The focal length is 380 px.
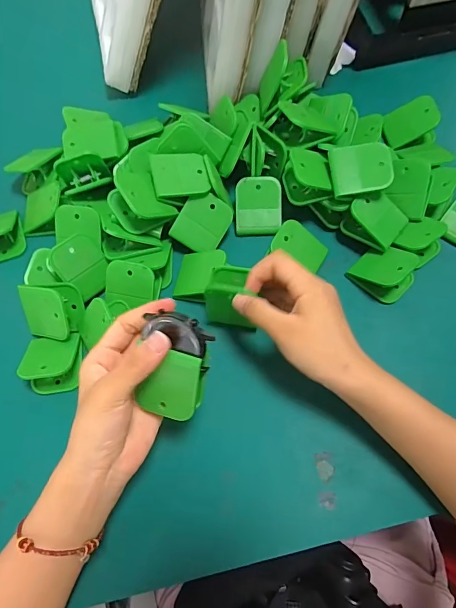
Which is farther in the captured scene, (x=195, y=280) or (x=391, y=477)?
(x=195, y=280)

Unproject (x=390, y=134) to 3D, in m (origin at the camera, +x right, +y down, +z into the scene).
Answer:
(0.185, -0.185, 0.457)

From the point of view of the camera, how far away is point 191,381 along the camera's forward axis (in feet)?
0.84

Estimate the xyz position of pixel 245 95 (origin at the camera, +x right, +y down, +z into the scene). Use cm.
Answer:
(2.1, -22.5, 46.7)

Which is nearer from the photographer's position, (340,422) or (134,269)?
(340,422)

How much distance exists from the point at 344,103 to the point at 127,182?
0.23 metres

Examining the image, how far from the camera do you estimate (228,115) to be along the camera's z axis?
0.44 metres

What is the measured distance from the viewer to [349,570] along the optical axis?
370mm

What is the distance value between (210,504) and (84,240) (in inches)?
10.68

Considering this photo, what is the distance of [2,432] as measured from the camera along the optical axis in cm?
56.2

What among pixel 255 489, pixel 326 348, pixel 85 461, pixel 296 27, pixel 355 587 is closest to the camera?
pixel 85 461

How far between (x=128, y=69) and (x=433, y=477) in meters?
0.53

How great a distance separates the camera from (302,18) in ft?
1.45

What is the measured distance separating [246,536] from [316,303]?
0.20 m

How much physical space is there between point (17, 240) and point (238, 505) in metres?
0.36

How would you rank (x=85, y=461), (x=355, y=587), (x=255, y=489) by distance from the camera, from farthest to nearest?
(x=355, y=587) → (x=255, y=489) → (x=85, y=461)

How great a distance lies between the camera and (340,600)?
0.35m

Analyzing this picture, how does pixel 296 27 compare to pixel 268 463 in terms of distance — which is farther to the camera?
pixel 296 27

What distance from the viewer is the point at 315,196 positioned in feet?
1.29

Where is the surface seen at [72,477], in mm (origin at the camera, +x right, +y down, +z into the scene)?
(-106, 120, 245)

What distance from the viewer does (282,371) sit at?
0.34 m

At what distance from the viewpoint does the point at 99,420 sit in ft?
0.78

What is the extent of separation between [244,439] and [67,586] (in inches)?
6.84
